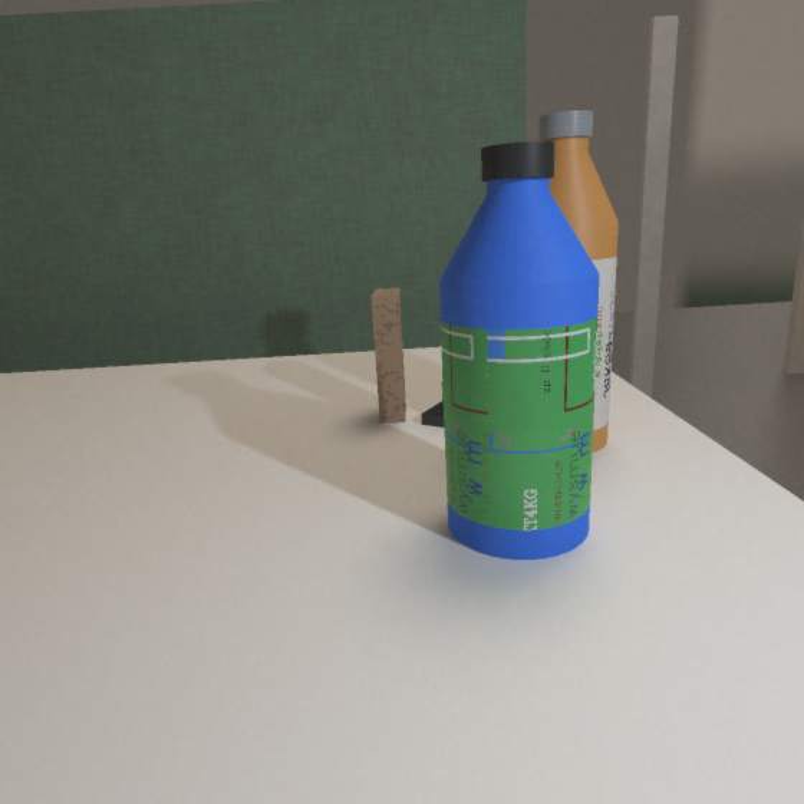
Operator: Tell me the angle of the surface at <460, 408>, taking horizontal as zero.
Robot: 90 deg.
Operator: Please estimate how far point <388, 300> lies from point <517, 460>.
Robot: 208 mm.
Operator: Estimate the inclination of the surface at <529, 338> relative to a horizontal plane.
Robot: 90 deg.
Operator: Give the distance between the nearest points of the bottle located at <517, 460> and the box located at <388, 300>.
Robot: 135 mm.
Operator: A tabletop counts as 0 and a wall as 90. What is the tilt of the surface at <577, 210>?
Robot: 65 deg.
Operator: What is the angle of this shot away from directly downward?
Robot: 73 deg.
